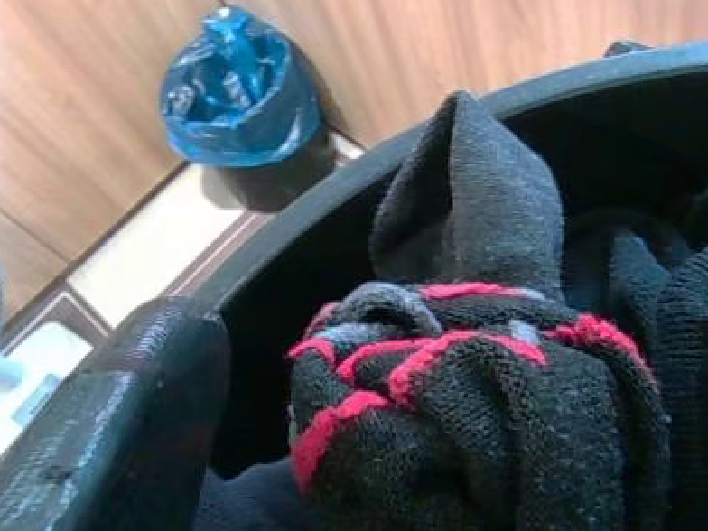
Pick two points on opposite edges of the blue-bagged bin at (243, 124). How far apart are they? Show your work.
Real span ≈ 21.5 cm
Edge pixels: (211, 165), (297, 56)
Apparent span = √((297 - 211)² + (165 - 56)²) = 139 px
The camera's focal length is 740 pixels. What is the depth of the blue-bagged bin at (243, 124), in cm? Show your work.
Distance from the camera = focal length × real span / apparent span = 740 × 21.5 / 139 = 114.5 cm
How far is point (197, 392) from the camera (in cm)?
8.5
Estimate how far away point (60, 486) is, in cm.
6.1
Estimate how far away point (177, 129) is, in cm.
110.9
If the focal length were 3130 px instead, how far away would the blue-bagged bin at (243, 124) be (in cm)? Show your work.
Distance from the camera = focal length × real span / apparent span = 3130 × 21.5 / 139 = 484.1 cm
